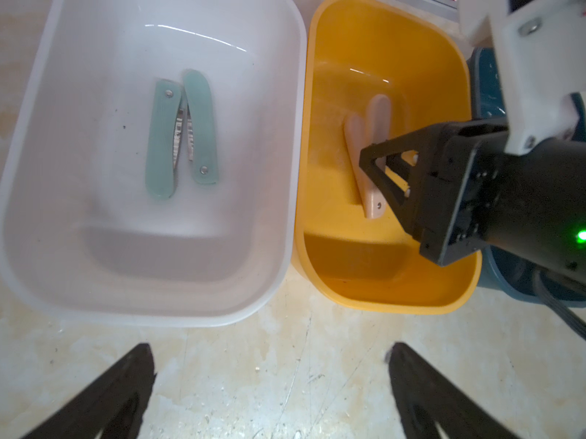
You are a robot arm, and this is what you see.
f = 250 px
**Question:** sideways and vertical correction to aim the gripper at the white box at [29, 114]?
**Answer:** It needs 5.1 inches to the left and 2.9 inches up.

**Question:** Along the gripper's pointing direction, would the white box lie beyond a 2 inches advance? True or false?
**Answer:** true

